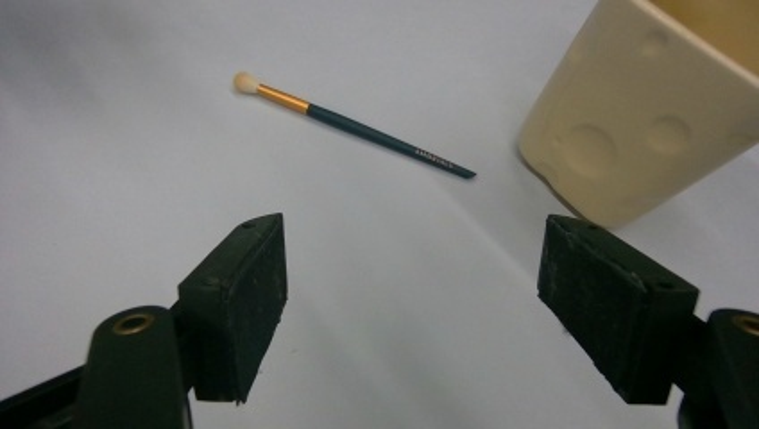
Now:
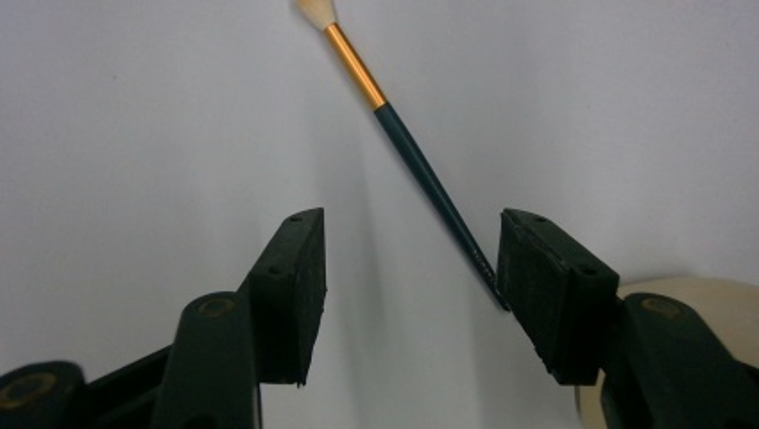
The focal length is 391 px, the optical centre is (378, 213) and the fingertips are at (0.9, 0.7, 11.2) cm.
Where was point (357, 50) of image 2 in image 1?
[280, 94]
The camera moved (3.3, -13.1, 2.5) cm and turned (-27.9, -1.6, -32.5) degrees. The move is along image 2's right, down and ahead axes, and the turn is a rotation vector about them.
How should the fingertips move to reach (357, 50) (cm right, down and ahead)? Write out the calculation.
Match in image 1: (280, 94)
Lens distortion: small
Corrected for the turn = (280, 94) rotated by (27.9, 1.6, 32.5) degrees = (432, -214)
Parallax in y = -214 - 50 = -264 px
Pixels from centre = -214 - 213 = -427 px
Depth = (focal length · move down - pixels from centre · move ahead) / parallax = (391 · (-13.1) - (-427) · 2.5) / (-264) = (-5122.1 - (-1067.5)) / (-264) = -4054.6 / (-264) = 15.4 cm
Right of the camera = (x - centre x) · depth / focal length = (357 - 378) · 15.4 / 391 = -0.8 cm
Down from the camera = (y - centre y) · depth / focal length = (50 - 213) · 15.4 / 391 = -6.4 cm
From the fingertips = (right, down, depth) - fingertips = (-0.8, -6.4, 15.4) - (0.9, 0.7, 11.2) = (-1.7, -7.1, 4.2) cm
Would the fingertips close on that exact spot? no
